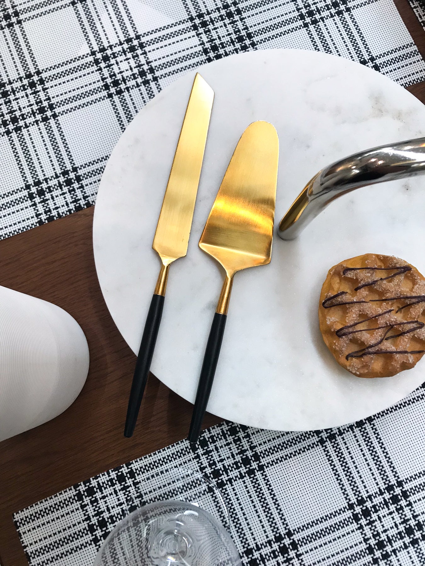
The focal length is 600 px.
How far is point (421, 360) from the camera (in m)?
0.48
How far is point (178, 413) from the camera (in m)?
0.58
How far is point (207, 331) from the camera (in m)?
0.49
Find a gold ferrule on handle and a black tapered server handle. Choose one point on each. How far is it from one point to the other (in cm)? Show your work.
Gold ferrule on handle: at (225, 296), depth ≈ 48.2 cm
Black tapered server handle: at (143, 363), depth ≈ 47.7 cm
Gap in the image plane ≈ 8.4 cm
Depth gap = 48.2 − 47.7 = 0.5 cm
Straight-line distance = √(gap in the image plane² + depth gap²) = √(8.4² + 0.5²) = 8.4 cm
